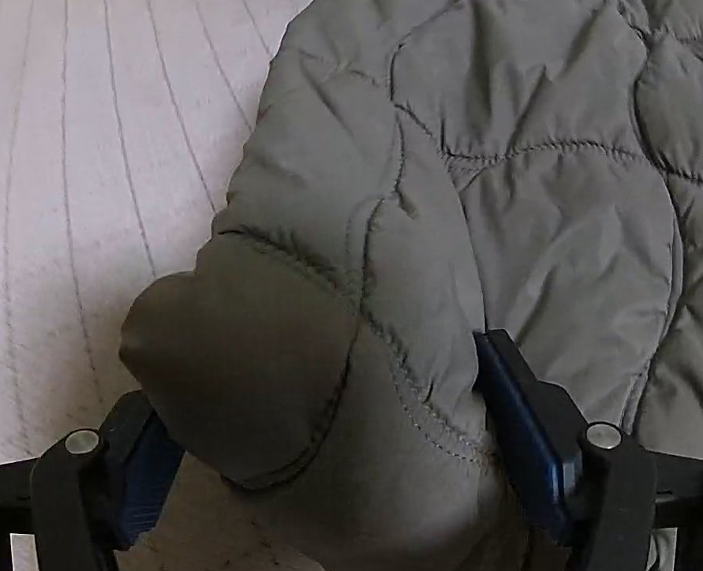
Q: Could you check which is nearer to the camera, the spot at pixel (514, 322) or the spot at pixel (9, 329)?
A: Looks like the spot at pixel (514, 322).
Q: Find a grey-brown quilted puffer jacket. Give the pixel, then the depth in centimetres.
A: (621, 161), 13 centimeters
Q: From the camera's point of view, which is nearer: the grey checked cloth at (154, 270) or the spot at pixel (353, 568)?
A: I can't answer that: there isn't a grey checked cloth in the photo.
